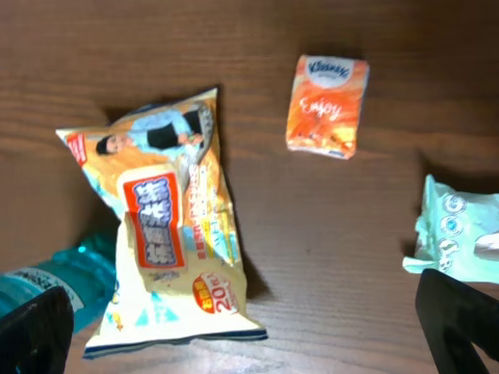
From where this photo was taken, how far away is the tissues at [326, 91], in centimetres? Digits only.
25.6
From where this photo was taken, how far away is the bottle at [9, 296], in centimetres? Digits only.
19.8
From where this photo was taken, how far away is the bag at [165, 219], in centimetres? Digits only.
26.3
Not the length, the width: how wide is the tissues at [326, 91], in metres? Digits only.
0.052
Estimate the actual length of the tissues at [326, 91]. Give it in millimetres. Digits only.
74
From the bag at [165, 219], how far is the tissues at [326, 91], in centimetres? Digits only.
15.8
